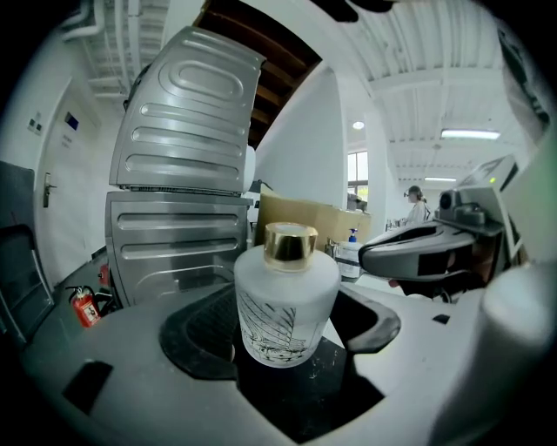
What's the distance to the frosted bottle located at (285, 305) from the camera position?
6.3 cm
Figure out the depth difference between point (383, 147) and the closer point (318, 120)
20.4 cm
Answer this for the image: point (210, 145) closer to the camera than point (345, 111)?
Yep
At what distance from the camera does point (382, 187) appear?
135.2 cm
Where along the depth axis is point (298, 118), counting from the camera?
124.7 cm
